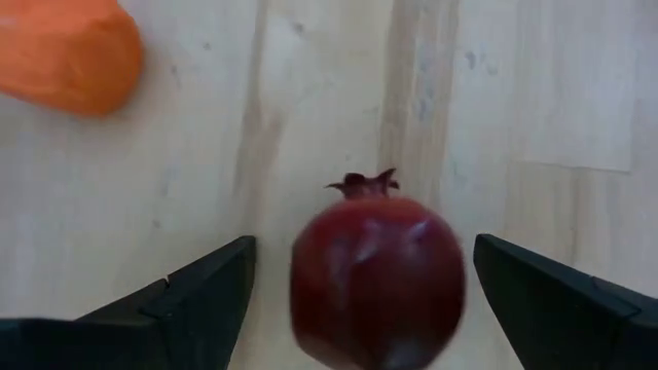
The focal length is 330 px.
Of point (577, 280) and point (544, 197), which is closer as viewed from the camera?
point (577, 280)

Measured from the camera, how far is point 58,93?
88mm

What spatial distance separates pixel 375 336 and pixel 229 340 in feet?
0.139

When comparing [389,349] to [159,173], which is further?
[159,173]

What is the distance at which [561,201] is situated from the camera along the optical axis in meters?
0.117

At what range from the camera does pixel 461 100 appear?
4.64 inches

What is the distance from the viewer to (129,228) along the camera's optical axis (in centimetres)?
10.7

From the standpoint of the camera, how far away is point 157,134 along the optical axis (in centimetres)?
11.0

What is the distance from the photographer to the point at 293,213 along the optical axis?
111 mm

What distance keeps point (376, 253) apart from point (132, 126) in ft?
0.301

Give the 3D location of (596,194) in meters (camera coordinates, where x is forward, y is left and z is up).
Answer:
(0.118, -0.095, -0.002)

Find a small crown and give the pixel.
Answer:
(366,189)

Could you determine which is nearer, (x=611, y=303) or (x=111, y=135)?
(x=611, y=303)

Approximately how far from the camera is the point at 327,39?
116 mm

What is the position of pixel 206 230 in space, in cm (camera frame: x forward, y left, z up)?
(10.8, 4.1, -1.4)

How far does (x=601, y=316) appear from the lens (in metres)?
0.061

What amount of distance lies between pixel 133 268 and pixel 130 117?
0.050 meters
